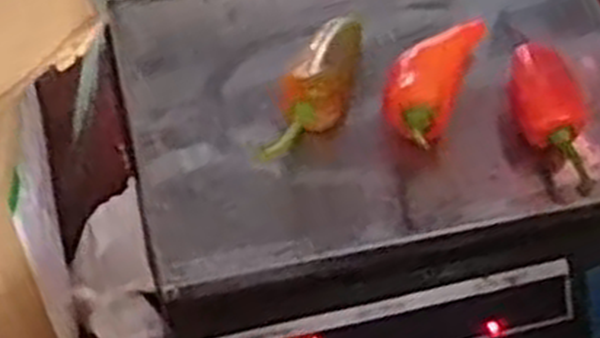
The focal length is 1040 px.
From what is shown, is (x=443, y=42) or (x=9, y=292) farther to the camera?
(x=443, y=42)

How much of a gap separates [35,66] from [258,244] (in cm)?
29.3

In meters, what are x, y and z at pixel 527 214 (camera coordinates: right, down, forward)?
(0.144, 0.029, 0.669)

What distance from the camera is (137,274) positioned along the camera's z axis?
70.5 centimetres

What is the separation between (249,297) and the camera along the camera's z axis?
25.00 inches

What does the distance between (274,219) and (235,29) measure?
148 millimetres

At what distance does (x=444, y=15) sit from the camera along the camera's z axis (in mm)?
746

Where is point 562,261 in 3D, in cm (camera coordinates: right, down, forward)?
(16.8, 5.9, 68.1)

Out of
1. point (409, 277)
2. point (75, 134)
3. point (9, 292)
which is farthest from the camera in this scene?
point (75, 134)

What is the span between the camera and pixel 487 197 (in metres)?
0.681

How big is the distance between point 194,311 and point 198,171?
89 mm

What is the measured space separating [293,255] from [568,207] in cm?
17.7

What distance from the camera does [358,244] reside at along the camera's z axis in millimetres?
652

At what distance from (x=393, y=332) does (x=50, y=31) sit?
14.43 inches

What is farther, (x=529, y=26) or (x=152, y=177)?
(x=529, y=26)

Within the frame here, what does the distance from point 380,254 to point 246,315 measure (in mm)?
91

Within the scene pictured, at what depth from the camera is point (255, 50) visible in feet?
2.378

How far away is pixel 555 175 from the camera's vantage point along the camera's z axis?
66.9cm

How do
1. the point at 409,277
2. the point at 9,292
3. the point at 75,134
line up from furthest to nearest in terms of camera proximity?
the point at 75,134, the point at 409,277, the point at 9,292

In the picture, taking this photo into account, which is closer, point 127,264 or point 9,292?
point 9,292

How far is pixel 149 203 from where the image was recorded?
65.4 cm

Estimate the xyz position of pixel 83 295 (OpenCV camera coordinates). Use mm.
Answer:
(-148, 86, 715)

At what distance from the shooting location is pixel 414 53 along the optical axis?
67.5cm
